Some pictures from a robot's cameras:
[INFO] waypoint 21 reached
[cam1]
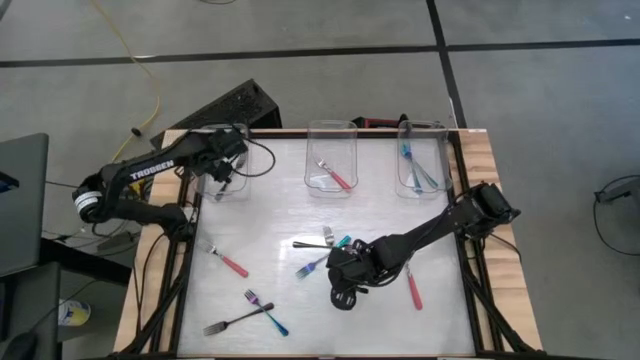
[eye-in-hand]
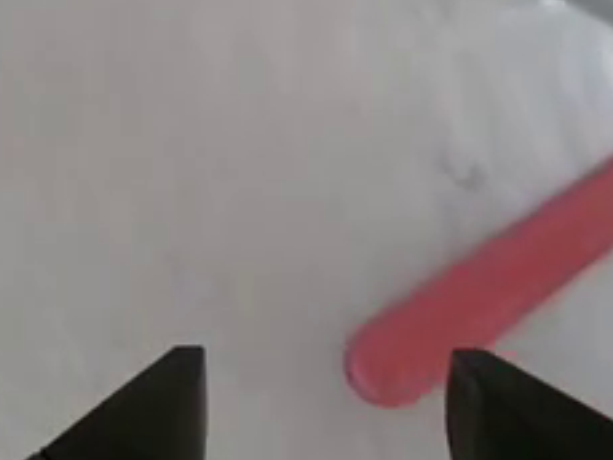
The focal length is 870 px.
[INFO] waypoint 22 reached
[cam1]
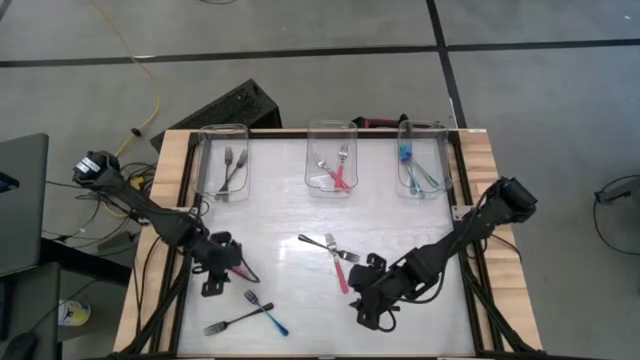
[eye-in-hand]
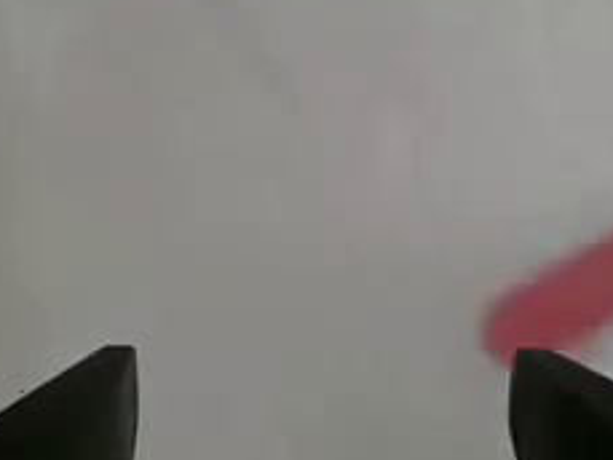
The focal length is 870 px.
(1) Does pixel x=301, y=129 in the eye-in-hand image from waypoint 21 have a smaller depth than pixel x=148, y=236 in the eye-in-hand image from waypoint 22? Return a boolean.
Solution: true
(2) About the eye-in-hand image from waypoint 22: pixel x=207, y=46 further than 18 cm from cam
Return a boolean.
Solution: true
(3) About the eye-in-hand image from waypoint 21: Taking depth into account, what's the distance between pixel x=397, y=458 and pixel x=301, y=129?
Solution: ~7.9 cm
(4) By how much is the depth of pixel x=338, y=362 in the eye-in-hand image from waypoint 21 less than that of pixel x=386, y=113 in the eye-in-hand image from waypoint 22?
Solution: 4.5 cm
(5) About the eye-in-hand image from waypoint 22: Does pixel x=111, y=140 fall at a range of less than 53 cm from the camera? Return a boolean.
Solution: true
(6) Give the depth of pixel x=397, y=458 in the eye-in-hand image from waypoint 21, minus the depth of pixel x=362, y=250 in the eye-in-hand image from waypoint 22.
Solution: -4.1 cm
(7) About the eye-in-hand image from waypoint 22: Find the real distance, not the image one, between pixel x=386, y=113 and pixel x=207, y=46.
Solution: ~5.9 cm
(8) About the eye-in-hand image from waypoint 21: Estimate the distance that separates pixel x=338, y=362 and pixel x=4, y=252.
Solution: ~8.7 cm
